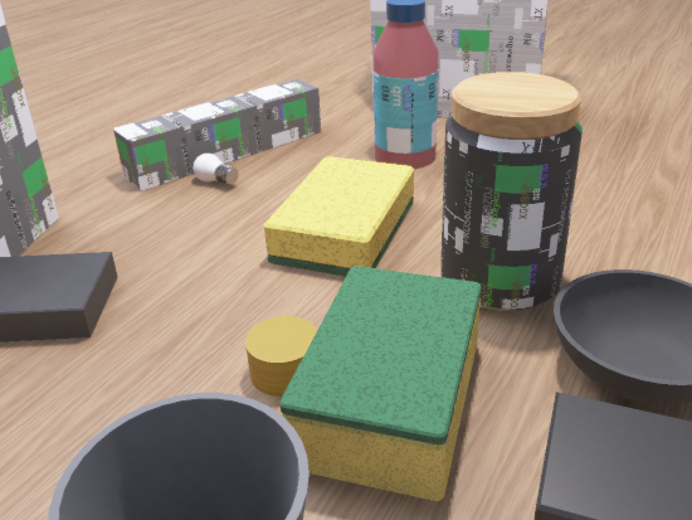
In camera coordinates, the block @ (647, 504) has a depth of 9.8 in.
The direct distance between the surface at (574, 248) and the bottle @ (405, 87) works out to 7.1 in.
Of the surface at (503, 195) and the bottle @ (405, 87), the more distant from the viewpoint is the bottle @ (405, 87).
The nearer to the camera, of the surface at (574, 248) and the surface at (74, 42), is the surface at (574, 248).
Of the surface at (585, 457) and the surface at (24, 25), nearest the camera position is the surface at (585, 457).
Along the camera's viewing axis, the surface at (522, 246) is 14.9 in out.
